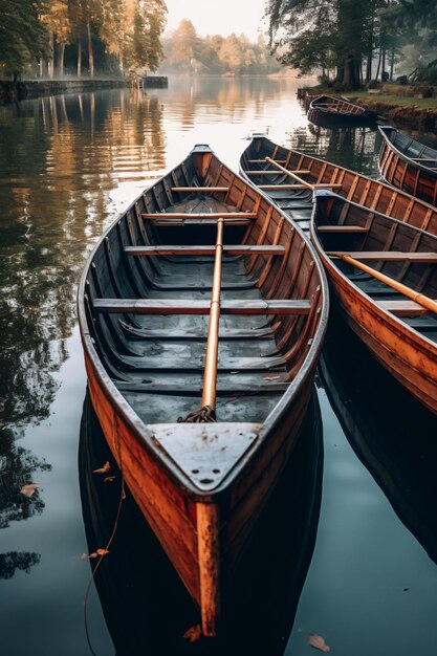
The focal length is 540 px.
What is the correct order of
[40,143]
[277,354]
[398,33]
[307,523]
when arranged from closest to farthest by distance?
[307,523], [277,354], [40,143], [398,33]

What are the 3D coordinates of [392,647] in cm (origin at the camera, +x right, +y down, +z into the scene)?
(131, 241, 405)

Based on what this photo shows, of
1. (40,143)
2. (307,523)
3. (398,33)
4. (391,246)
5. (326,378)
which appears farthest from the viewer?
(398,33)

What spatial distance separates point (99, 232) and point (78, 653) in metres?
11.8

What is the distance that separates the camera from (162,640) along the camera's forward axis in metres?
4.05

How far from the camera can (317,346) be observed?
5.17 metres

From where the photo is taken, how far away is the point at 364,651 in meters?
4.04

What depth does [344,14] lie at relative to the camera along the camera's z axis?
5488cm

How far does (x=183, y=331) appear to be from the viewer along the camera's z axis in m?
7.56

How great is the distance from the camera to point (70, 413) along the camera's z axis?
7.01 metres

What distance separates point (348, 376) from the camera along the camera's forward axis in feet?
26.8

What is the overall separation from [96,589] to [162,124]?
4093cm

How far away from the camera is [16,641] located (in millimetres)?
4043

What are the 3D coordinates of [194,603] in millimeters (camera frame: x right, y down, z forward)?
(-176, 2012, 3932)

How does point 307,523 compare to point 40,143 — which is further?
point 40,143

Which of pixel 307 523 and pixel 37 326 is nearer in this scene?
pixel 307 523

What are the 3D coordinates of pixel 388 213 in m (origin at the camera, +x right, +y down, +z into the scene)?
(4.02, -2.72, 12.73)

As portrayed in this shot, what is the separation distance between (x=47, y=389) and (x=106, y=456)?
1876 millimetres

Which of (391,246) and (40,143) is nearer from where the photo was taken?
(391,246)

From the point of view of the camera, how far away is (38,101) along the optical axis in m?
55.8

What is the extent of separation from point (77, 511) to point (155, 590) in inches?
52.1

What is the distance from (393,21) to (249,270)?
1893 inches

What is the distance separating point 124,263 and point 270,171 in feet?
37.9
